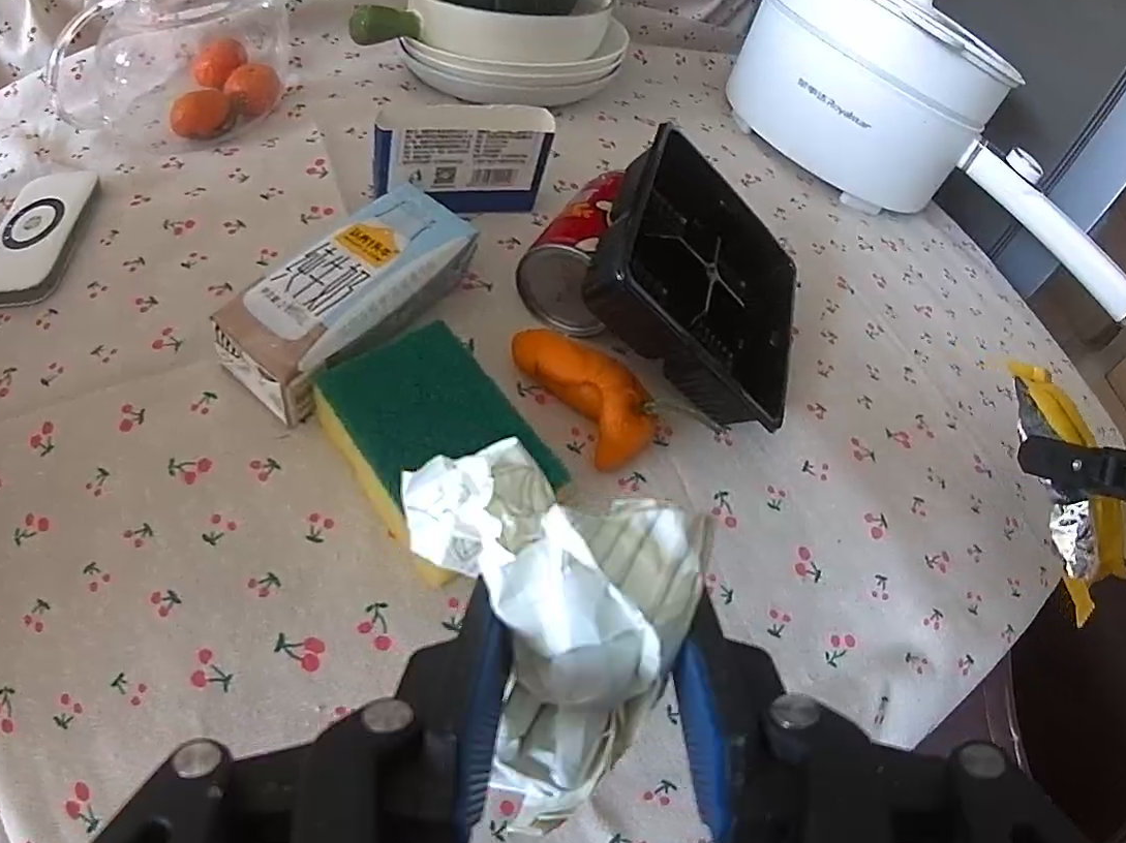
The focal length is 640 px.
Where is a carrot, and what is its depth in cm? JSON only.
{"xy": [596, 398], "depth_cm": 26.2}
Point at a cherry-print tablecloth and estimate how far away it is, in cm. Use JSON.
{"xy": [151, 532], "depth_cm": 19.7}
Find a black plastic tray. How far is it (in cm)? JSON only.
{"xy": [704, 284], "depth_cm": 28.1}
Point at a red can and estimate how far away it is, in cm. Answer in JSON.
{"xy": [565, 253], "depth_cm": 27.2}
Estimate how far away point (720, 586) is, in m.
0.254
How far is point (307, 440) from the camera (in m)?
0.238
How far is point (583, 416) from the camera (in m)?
0.282
